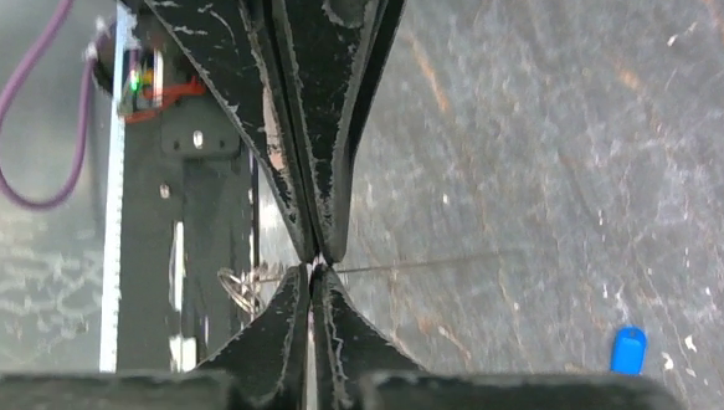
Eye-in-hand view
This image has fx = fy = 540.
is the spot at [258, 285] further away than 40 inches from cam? no
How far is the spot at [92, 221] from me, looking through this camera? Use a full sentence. The scene depth at the spot at [92, 221] is 17.4 inches.
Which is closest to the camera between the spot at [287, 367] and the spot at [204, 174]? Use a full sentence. In the comparison between the spot at [287, 367] and the spot at [204, 174], the closer to the camera is the spot at [287, 367].
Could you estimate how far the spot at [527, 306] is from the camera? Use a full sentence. Looking through the camera, the spot at [527, 306] is about 17.8 inches away.
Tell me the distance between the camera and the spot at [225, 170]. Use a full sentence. From where the picture was taken, the spot at [225, 170] is about 18.0 inches away.
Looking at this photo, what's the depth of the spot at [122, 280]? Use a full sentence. The spot at [122, 280] appears at a camera distance of 17.1 inches.
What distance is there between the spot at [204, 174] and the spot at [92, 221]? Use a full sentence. A straight line from the spot at [204, 174] to the spot at [92, 221] would be 4.1 inches long.
